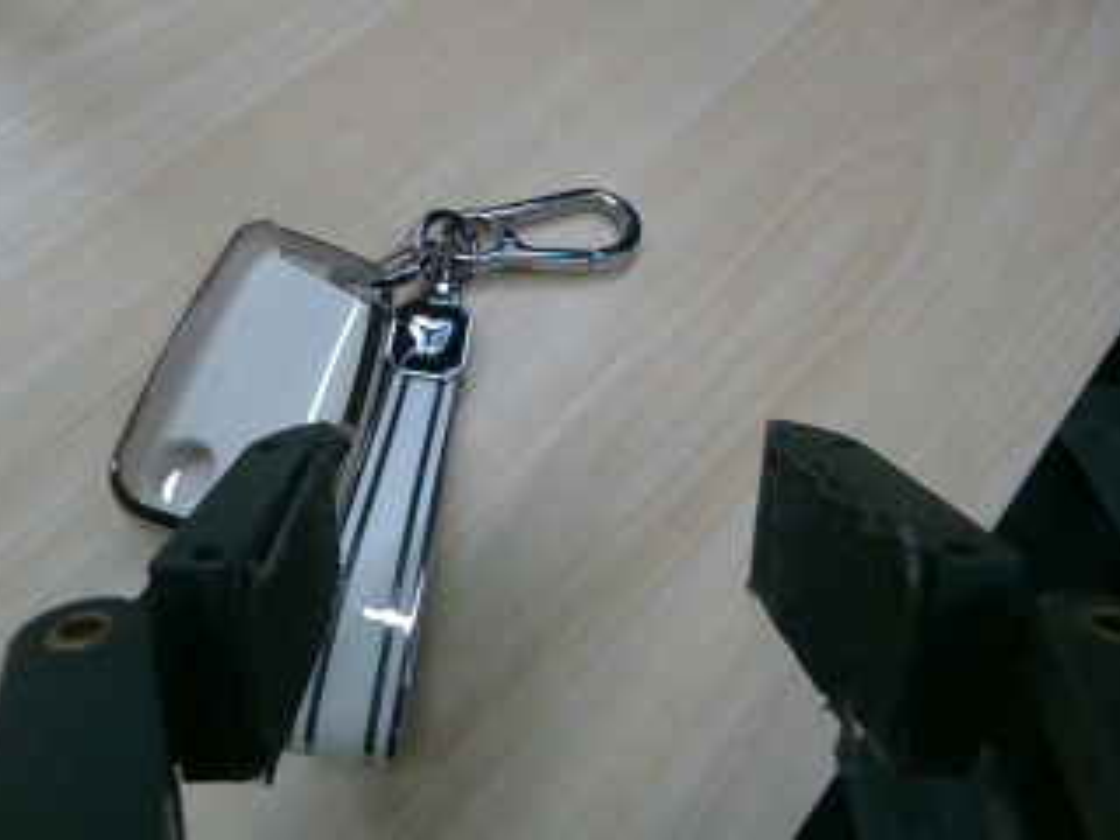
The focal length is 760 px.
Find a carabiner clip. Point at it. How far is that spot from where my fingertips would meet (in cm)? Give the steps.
Where the fingertips would meet: at (554, 470), depth ≈ 11.4 cm
Carabiner clip: at (498, 222), depth ≈ 17.1 cm
Ahead = object depth − fingertip depth = 17.1 − 11.4 = 5.7 cm
Right of the fingertips ≈ -0.8 cm
Down from the fingertips ≈ -5.2 cm
Total distance = √(ahead² + right² + down²) = √(5.7² + (-0.8)² + (-5.2)²) = 7.8 cm
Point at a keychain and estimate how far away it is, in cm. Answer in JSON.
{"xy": [323, 337], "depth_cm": 14.7}
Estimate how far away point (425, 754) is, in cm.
12.9
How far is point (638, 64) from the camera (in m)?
0.200
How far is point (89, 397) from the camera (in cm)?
15.3
